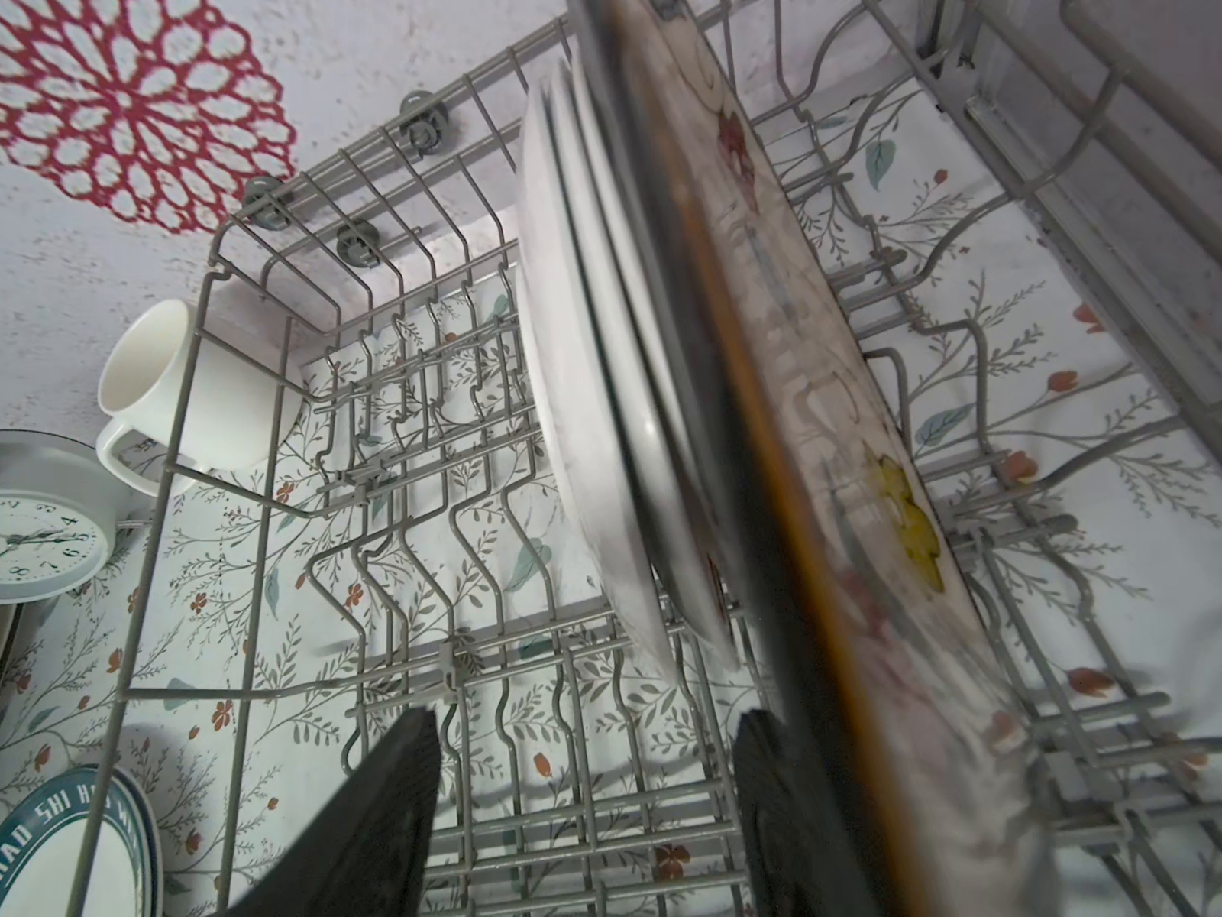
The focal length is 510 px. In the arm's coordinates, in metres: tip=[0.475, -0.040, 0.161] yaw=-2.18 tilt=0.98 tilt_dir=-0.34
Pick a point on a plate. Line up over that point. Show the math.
Plate: at (19, 880)
Going straight down, the gripper lands at: (714, 735)
Error right in the image ≈ -0.416 m
Error up in the image ≈ -0.080 m
Image right, in the arm's axes = (cos(yaw), sin(yaw)) = (cos(-2.18), sin(-2.18)) = (-0.572, -0.820)
Image up, in the arm's axes = (-sin(yaw), cos(yaw)) = (0.820, -0.572)
Move = error right × image right + error up × image up = -0.416 × (-0.572, -0.820) + (-0.080) × (0.820, -0.572) = (0.172, 0.387) m
New position = tip + move = (0.475, -0.040) + (0.172, 0.387) = (0.647, 0.347) m
Length of the move = √(0.172² + 0.387²) = 0.424 m
Lined up before the move (within 0.02 m)? 0.424 ≥ 0.02, so no
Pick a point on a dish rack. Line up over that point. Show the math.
Dish rack: at (365, 218)
Going straight down, the gripper lands at: (714, 735)
Error right in the image ≈ -0.205 m
Error up in the image ≈ 0.302 m
Image right, in the arm's axes = (cos(yaw), sin(yaw)) = (cos(-2.18), sin(-2.18)) = (-0.572, -0.820)
Image up, in the arm's axes = (-sin(yaw), cos(yaw)) = (0.820, -0.572)
Move = error right × image right + error up × image up = -0.205 × (-0.572, -0.820) + 0.302 × (0.820, -0.572) = (0.365, -0.005) m
New position = tip + move = (0.475, -0.040) + (0.365, -0.005) = (0.840, -0.045) m
Length of the move = √(0.365² + (-0.005)²) = 0.365 m
Lined up before the move (within 0.02 m)? 0.365 ≥ 0.02, so no
